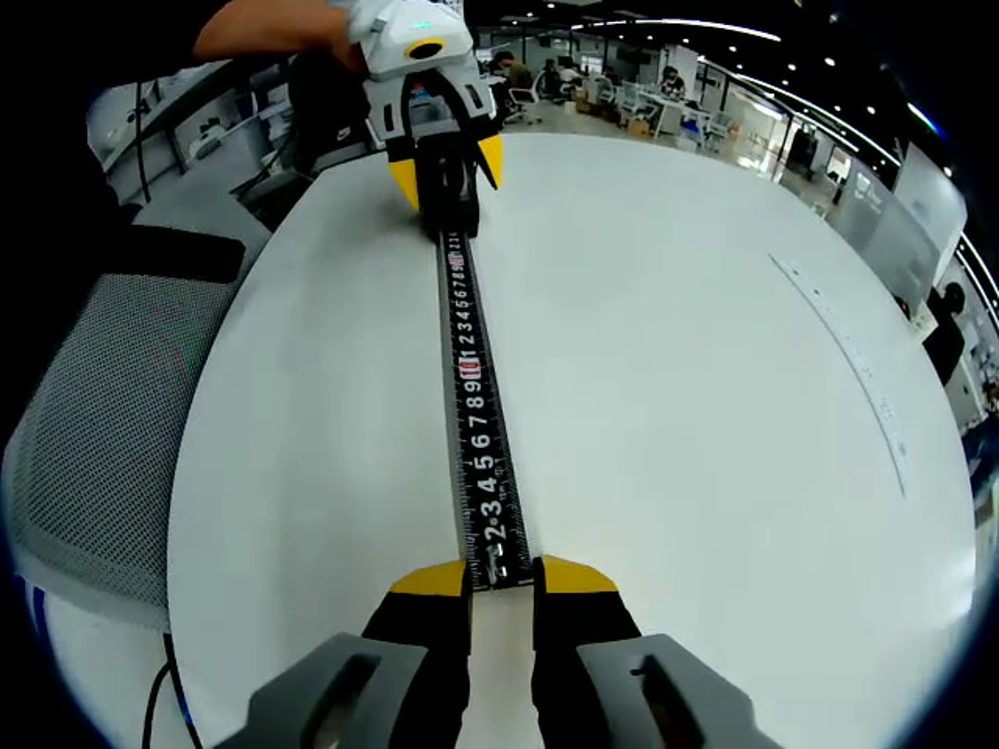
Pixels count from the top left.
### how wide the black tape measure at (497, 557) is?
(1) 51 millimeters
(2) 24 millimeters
2

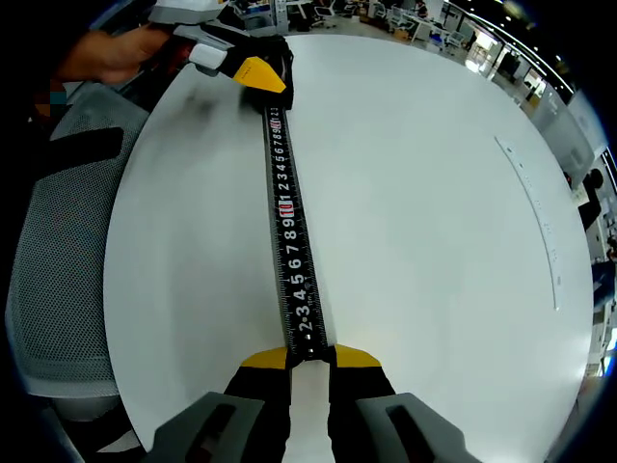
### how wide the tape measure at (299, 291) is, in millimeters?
22 millimeters

